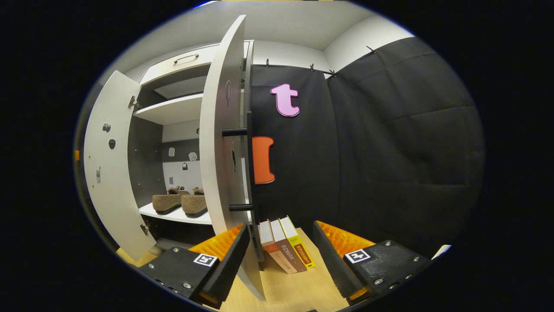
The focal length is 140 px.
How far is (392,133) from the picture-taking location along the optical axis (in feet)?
1.954

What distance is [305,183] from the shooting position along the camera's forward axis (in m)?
0.961

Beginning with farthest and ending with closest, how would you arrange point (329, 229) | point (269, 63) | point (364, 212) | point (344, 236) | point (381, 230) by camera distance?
1. point (269, 63)
2. point (364, 212)
3. point (381, 230)
4. point (329, 229)
5. point (344, 236)

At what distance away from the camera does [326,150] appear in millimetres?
986

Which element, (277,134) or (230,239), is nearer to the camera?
(230,239)

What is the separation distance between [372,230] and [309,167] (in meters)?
0.710

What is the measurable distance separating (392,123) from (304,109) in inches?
24.97

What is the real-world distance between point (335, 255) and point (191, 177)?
2.654ft

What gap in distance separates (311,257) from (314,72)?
59.97 inches

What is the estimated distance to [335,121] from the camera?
40.06 inches

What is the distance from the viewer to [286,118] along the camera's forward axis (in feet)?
3.085

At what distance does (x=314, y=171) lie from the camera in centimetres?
97.2

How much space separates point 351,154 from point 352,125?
9.83 inches

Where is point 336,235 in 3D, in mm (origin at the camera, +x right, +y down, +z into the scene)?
(57, 84, 107)

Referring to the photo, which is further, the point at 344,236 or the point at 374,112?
the point at 374,112

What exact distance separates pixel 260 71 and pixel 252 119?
48.1 centimetres

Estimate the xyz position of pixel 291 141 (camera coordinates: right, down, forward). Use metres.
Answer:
(0.095, -0.137, 0.948)

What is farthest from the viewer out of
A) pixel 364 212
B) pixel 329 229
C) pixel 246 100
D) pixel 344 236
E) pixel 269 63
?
pixel 269 63

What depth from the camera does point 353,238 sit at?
0.302 feet

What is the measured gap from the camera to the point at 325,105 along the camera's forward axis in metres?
0.995

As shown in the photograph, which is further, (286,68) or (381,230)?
(286,68)

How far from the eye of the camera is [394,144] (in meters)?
0.590

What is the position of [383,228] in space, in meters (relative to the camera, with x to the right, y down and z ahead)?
(0.686, 0.510, 0.599)
